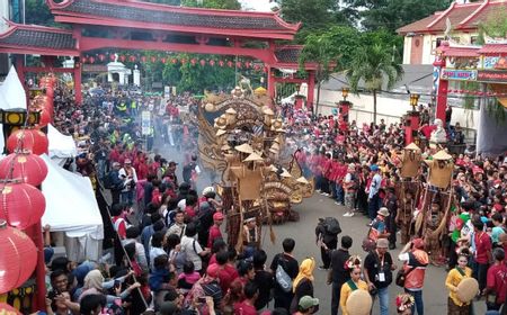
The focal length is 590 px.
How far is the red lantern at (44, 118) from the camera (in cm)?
1011.3
